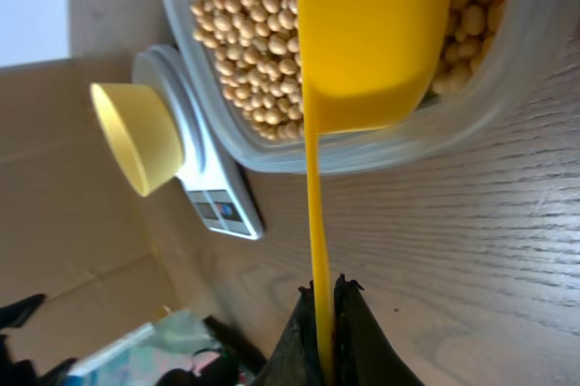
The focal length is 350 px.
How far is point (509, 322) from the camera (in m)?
0.175
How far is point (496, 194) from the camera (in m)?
0.155
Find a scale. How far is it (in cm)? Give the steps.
Pixel: (209, 176)
Endpoints: (144, 51), (242, 237)
Span in pixels = sqrt((242 - 144)^2 + (237 - 51)^2) = 210 px
Real span ≈ 21.1 cm
Distance from the camera = focal length * real span / span in pixels = 350 * 21.1 / 210 = 35.2 cm
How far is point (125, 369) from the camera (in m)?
1.044
